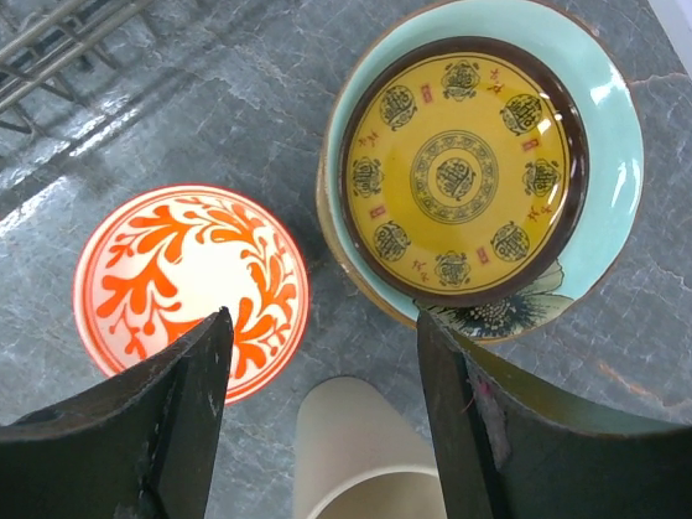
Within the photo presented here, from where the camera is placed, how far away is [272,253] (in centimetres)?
26.7

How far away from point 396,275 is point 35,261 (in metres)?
0.211

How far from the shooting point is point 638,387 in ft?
1.202

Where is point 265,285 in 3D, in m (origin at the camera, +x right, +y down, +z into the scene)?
(-0.047, 0.015, 0.280)

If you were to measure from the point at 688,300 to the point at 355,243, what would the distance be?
267mm

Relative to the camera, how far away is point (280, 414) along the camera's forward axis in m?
0.318

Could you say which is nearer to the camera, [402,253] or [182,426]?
[182,426]

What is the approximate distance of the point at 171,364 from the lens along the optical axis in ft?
0.327

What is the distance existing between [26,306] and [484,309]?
0.907 feet

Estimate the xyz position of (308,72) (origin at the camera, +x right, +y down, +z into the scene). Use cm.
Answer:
(-2.2, -11.2, 28.8)

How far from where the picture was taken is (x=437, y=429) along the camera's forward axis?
12.5 cm

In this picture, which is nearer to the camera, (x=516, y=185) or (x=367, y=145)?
(x=367, y=145)

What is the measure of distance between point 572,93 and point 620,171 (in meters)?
0.057

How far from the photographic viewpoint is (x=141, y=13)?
26.6cm

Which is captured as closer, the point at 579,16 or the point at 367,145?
the point at 367,145

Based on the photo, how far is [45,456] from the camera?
0.051 m

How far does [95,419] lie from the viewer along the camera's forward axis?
71 millimetres
